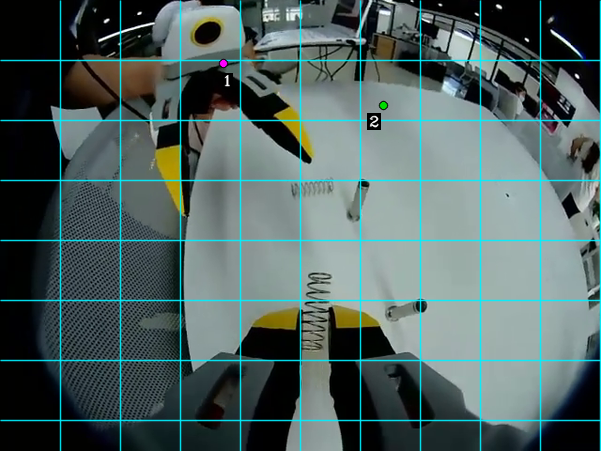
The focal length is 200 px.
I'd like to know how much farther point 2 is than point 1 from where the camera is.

Just about 0.277 meters.

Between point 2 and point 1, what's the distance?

Estimated: 0.404 meters.

